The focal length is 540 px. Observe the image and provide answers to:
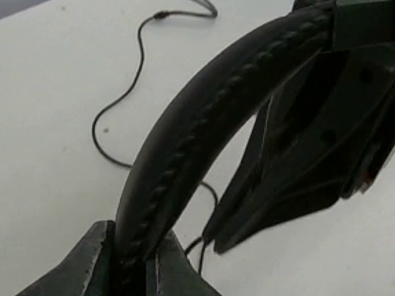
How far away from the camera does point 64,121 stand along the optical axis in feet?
2.075

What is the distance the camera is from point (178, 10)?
77.6cm

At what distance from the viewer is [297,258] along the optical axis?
0.602 metres

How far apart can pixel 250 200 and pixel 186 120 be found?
0.162 meters

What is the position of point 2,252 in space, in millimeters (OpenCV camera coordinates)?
(-198, 106, 529)

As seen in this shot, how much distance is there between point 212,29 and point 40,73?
0.252 m

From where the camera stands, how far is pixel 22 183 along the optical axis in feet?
1.891

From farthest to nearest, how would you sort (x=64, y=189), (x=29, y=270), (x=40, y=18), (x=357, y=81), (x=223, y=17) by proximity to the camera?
(x=223, y=17) → (x=40, y=18) → (x=64, y=189) → (x=29, y=270) → (x=357, y=81)

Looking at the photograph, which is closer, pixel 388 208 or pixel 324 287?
pixel 324 287

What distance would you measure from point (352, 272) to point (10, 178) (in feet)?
1.288

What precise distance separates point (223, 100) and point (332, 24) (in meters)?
0.027

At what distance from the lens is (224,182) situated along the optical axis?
63.6cm

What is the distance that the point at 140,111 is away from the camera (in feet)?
2.183

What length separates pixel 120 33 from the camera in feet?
2.391

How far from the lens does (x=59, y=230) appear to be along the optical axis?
0.557 meters

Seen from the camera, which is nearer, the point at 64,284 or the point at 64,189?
the point at 64,284

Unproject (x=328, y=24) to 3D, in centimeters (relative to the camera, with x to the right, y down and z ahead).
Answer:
(2.6, -2.5, 11.4)
